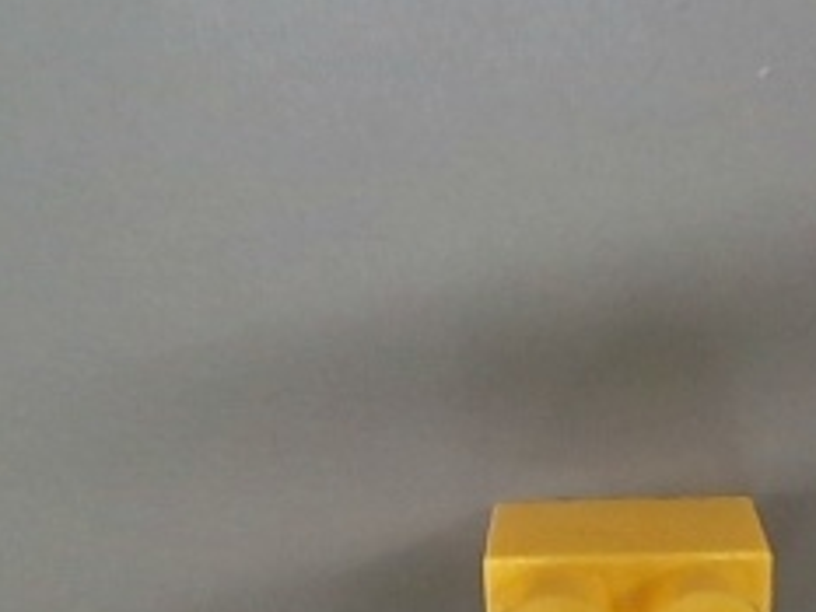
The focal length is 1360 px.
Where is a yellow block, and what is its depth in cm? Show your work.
Position in the image: (611, 592)
Edges: (488, 609), (769, 603)
Apparent span = sqrt((769 - 488)^2 + (609 - 603)^2) = 281 px
Physical span ≈ 6.0 cm
Distance = focal length * physical span / apparent span = 1360 * 6.0 / 281 = 29.0 cm
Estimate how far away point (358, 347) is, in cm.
31.9
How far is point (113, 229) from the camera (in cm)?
31.3
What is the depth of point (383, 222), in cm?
31.4
